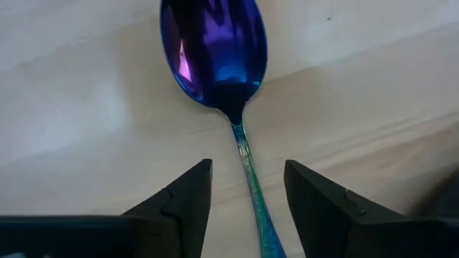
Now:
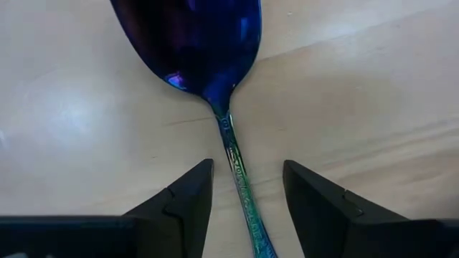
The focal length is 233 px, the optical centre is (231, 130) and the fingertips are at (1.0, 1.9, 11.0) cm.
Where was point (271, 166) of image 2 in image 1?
[275, 161]
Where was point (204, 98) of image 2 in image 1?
[221, 110]
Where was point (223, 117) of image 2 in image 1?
[237, 125]
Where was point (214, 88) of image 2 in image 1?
[229, 102]
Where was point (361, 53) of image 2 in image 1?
[343, 73]
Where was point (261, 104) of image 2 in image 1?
[268, 114]
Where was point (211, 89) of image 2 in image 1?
[227, 103]
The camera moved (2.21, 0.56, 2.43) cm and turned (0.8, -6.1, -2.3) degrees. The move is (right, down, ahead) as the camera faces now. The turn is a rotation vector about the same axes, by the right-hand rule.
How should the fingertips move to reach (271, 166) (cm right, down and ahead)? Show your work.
Same point in image 1: (275, 161)
Lens distortion: small
Corrected for the turn = (275, 161) rotated by (-0.8, 6.1, 2.3) degrees = (300, 167)
Disparity in x = 300 − 271 = 29 px
Pixels from centre = 300 − 231 = 69 px
Depth = (focal length × move right − pixels from centre × move ahead) ÷ disparity = (233 × 2.21 − 69 × 2.43) ÷ 29 = (514.93 − 167.67) ÷ 29 = 347.26 ÷ 29 = 12.0 cm
Right of the camera = (x − centre x) × depth ÷ focal length = (271 − 231) × 12.0 ÷ 233 = 2.1 cm
Down from the camera = (y − centre y) × depth ÷ focal length = (166 − 130) × 12.0 ÷ 233 = 1.9 cm
Offset = (right, down, depth) − fingertips = (2.1, 1.9, 12.0) − (1.0, 1.9, 11.0) = (1.1, 0.0, 1.0) cm
Would closing now pinch that exact spot? maybe
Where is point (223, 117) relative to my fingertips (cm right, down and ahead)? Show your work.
Same point in image 1: (237, 125)
Lens distortion: small
Corrected for the turn = (237, 125) rotated by (-0.8, 6.1, 2.3) degrees = (262, 129)
Disparity in x = 262 − 223 = 39 px
Pixels from centre = 262 − 231 = 31 px
Depth = (focal length × move right − pixels from centre × move ahead) ÷ disparity = (233 × 2.21 − 31 × 2.43) ÷ 39 = (514.93 − 75.33) ÷ 39 = 439.6 ÷ 39 = 11.3 cm
Right of the camera = (x − centre x) × depth ÷ focal length = (223 − 231) × 11.3 ÷ 233 = -0.4 cm
Down from the camera = (y − centre y) × depth ÷ focal length = (117 − 130) × 11.3 ÷ 233 = -0.6 cm
Offset = (right, down, depth) − fingertips = (-0.4, -0.6, 11.3) − (1.0, 1.9, 11.0) = (-1.4, -2.5, 0.3) cm
Would closing now pinch that exact spot? no
